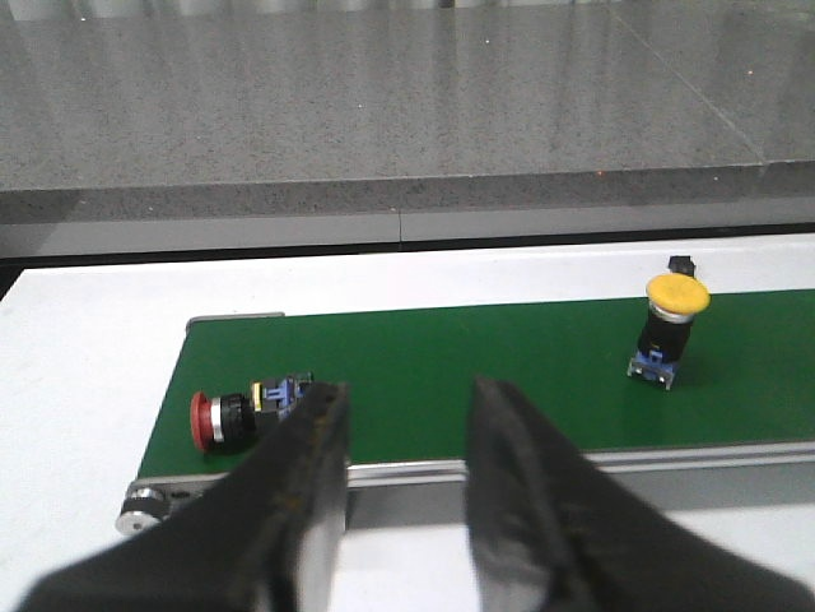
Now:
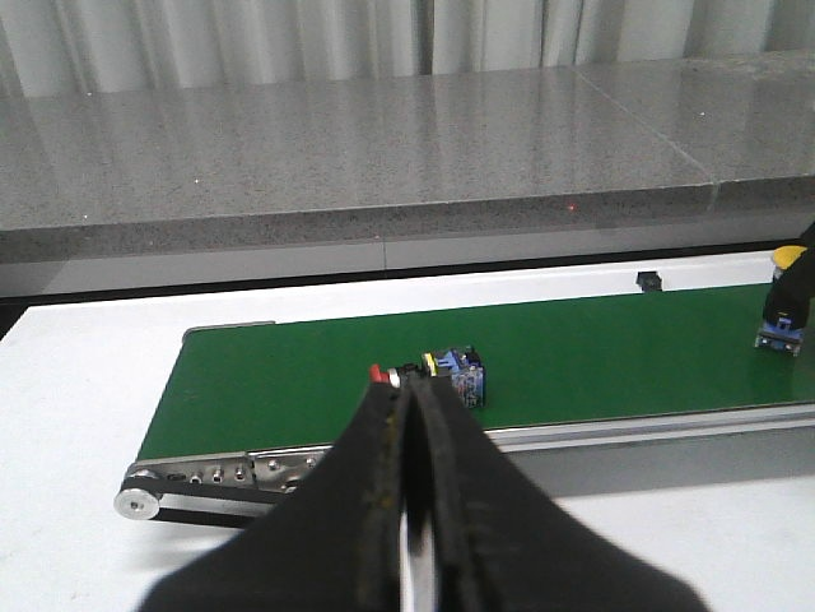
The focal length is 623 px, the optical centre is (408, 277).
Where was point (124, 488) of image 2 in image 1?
[125, 511]
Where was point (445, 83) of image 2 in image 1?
[468, 20]
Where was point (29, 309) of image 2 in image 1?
[25, 272]
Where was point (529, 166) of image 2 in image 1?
[560, 132]
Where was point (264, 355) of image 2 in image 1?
[272, 353]
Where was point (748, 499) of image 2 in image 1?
[780, 530]
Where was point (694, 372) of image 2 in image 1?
[736, 397]
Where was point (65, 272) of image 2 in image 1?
[61, 233]
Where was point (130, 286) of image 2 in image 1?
[131, 250]
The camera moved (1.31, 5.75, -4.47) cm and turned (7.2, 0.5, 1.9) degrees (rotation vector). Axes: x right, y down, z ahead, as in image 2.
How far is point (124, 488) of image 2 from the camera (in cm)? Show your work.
Match in image 1: (125, 511)
Lens distortion: small
With the camera's turn undone = (125, 511) rotated by (-7.2, -0.5, -1.9) degrees = (111, 617)
Disparity in y = 617 - 488 = 129 px
Pixels from centre = 617 - 277 = 340 px
Depth = (focal length * move down - pixels from centre * move ahead) / disparity = (623 * 5.75 - 340 * (-4.47)) / 129 = (3582.25 - (-1519.8)) / 129 = 5102.05 / 129 = 39.6 cm
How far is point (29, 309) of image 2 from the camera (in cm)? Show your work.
Match in image 1: (25, 272)
Lens distortion: small
With the camera's turn undone = (25, 272) rotated by (-7.2, -0.5, -1.9) degrees = (16, 364)
Disparity in y = 364 - 309 = 55 px
Pixels from centre = 364 - 277 = 87 px
Depth = (focal length * move down - pixels from centre * move ahead) / disparity = (623 * 5.75 - 87 * (-4.47)) / 55 = (3582.25 - (-388.89)) / 55 = 3971.14 / 55 = 72.2 cm
